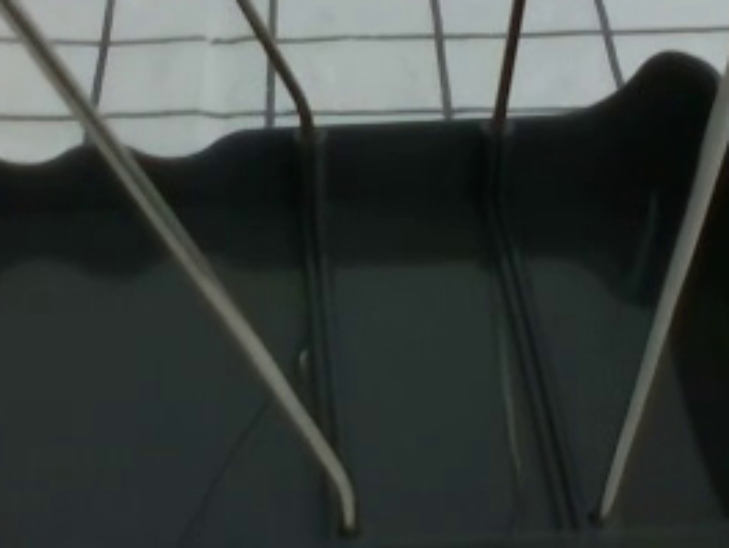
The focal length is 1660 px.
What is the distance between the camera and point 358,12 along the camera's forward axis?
1.613 feet

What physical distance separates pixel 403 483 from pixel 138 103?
0.521ft

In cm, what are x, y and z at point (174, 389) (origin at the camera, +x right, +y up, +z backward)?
(-4.1, -2.5, -36.2)

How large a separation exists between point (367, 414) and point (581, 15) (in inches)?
7.06

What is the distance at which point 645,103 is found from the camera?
0.410m

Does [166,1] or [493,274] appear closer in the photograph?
[493,274]

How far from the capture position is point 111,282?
39.0 cm

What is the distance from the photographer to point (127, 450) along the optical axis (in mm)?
347

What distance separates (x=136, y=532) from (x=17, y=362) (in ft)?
0.194

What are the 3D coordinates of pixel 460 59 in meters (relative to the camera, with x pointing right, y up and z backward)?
(0.027, 0.060, -0.473)

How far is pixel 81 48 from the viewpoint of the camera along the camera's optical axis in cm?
47.3

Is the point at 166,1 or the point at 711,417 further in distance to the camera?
the point at 166,1

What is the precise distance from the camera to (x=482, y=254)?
0.400 meters

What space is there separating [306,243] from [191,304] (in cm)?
3.4

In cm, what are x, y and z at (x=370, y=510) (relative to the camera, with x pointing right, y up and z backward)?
(0.1, -4.8, -33.4)

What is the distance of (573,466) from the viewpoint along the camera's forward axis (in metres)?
0.346

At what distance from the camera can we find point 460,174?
0.410 metres

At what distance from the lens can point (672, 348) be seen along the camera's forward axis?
372mm

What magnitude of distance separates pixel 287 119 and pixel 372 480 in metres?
0.139

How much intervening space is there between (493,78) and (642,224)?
7.7cm
